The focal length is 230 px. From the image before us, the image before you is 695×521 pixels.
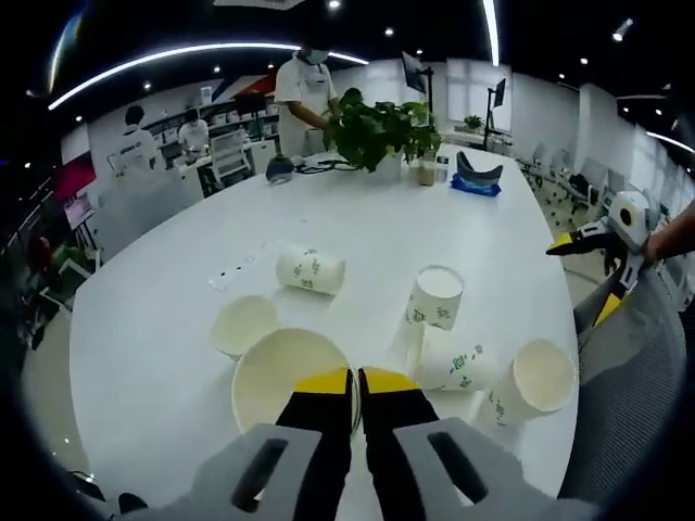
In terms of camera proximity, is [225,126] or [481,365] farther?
[225,126]

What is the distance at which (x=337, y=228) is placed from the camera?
0.510 meters

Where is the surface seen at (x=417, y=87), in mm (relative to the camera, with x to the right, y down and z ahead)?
(599, -1594, 1618)

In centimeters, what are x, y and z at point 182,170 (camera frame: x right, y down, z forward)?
(-201.3, -105.7, 202.3)

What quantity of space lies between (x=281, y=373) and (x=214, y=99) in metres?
6.075

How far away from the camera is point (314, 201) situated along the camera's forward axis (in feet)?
2.136

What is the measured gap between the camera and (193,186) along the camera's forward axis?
7.123ft

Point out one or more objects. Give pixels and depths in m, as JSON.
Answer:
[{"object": "white table", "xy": [456, 228], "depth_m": 0.488}, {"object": "upright paper cup", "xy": [285, 375], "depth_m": 0.126}]

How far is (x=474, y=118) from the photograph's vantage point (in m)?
3.199

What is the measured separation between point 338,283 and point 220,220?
19.21 inches

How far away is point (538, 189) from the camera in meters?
3.007

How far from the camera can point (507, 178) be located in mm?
867

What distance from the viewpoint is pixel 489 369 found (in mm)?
177

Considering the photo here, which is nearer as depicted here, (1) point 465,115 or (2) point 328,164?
(2) point 328,164

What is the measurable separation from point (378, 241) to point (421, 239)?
0.091 m

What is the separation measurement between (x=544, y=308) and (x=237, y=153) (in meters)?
3.254

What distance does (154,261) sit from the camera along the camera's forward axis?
45.8cm

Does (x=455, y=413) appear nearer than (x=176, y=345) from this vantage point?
Yes
